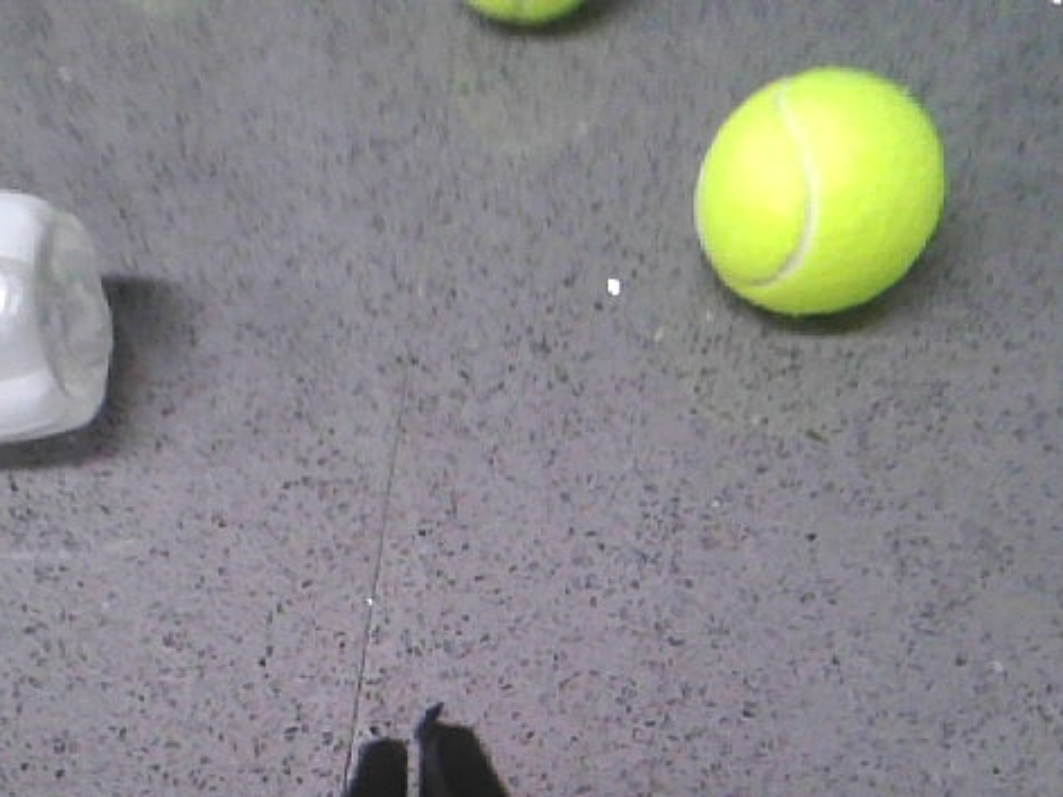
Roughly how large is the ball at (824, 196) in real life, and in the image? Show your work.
Real size ≈ 6.5 cm
Opposite edges: (737, 109), (901, 273)
Apparent size = √((901 − 737)² + (273 − 109)²) = 232 px
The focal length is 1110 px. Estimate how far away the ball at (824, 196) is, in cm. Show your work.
Depth = focal length × real size / apparent size = 1110 × 6.5 / 232 = 31.1 cm
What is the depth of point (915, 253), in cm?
31.6
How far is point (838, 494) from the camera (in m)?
0.314
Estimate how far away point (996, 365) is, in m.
0.330
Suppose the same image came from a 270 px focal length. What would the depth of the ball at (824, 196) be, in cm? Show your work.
Depth = focal length × real size / apparent size = 270 × 6.5 / 232 = 7.6 cm
